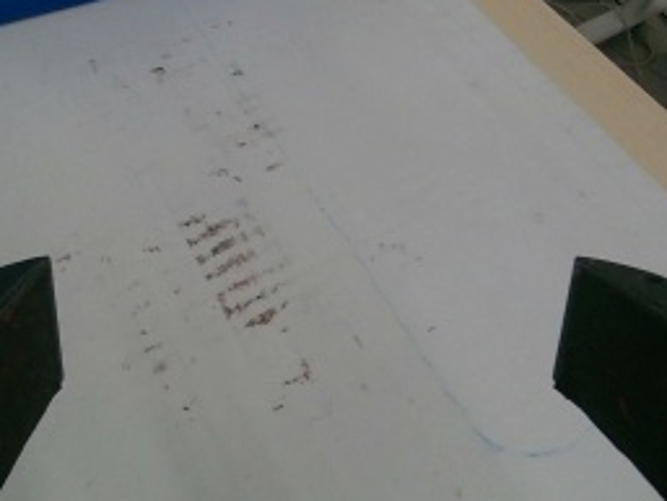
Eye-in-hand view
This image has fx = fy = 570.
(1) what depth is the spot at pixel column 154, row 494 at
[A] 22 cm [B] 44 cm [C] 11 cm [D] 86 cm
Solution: [A]
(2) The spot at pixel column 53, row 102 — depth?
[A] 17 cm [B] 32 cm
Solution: [B]
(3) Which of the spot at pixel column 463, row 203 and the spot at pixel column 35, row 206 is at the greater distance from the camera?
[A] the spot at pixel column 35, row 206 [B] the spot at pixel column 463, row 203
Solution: [B]
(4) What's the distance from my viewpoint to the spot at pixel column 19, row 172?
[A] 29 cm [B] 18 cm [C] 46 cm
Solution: [A]
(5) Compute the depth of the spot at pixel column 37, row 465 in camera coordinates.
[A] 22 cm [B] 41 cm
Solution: [A]
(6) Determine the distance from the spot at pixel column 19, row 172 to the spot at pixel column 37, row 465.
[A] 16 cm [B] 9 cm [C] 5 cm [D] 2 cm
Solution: [A]
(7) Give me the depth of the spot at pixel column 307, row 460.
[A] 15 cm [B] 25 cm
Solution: [B]
